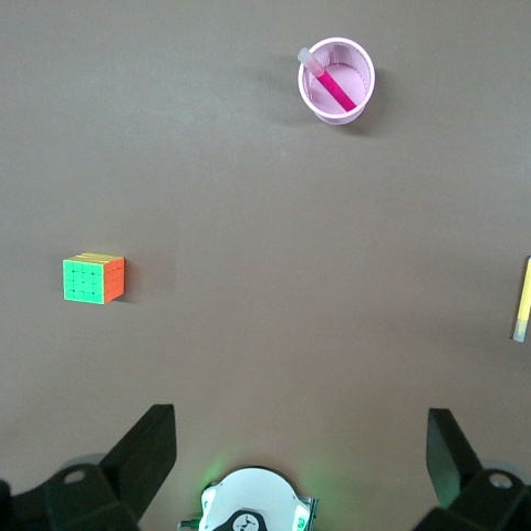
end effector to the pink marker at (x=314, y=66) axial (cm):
36
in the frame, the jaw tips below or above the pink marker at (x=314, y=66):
below
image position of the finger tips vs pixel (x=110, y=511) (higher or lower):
higher
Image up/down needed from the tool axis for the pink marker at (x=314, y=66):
up
